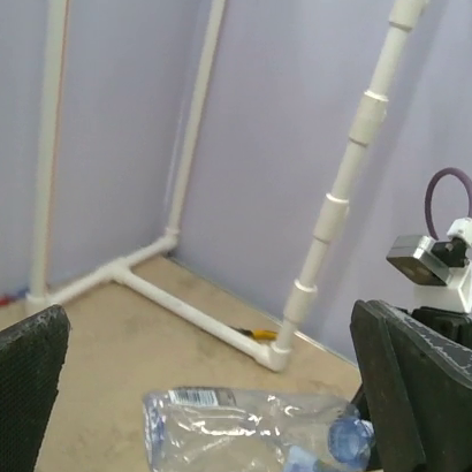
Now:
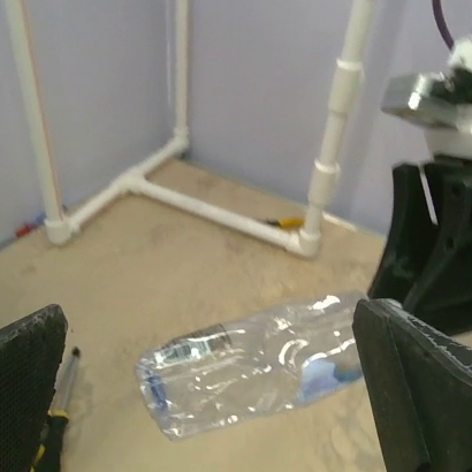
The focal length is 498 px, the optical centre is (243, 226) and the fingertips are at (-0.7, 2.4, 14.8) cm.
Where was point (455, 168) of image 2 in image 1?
[442, 313]
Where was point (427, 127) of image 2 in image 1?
[419, 281]
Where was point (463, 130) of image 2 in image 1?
[451, 287]
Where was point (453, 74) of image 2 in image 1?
[450, 240]
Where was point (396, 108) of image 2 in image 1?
[401, 258]
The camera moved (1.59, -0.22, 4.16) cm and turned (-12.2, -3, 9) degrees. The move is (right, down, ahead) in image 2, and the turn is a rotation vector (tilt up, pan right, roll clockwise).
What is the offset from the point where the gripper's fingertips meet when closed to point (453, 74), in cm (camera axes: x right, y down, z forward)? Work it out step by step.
Match in image 1: (450, 240)
Lens distortion: too large to triangulate
Depth by eye ≈ 29.3 cm
Right of the camera = (x - centre x) × depth / focal length = (453 - 243) × 29.3 / 498 = 12.4 cm
Down from the camera = (y - centre y) × depth / focal length = (74 - 226) × 29.3 / 498 = -8.9 cm
Offset = (right, down, depth) - fingertips = (12.4, -8.9, 29.3) - (-0.7, 2.4, 14.8) = (13.1, -11.3, 14.5) cm
Would closing now pinch that exact spot? no
